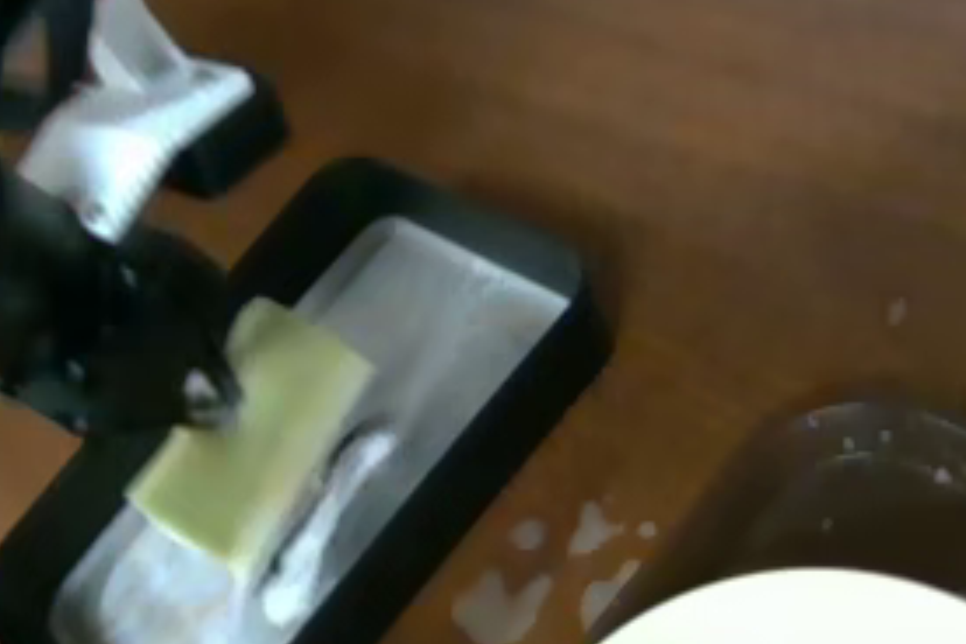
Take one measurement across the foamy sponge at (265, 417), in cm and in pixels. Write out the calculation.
Actual span ≈ 9.9 cm
Edge pixels: (186, 542), (322, 329)
Span in pixels = √((322 - 186)² + (542 - 329)²) = 253 px
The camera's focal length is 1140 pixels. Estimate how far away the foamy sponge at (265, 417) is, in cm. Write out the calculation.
Distance from the camera = focal length × actual span / span in pixels = 1140 × 9.9 / 253 = 44.6 cm
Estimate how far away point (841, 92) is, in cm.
45.2
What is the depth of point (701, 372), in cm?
41.7
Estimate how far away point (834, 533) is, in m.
0.354
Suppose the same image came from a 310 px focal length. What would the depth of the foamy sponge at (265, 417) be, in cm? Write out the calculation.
Distance from the camera = focal length × actual span / span in pixels = 310 × 9.9 / 253 = 12.1 cm
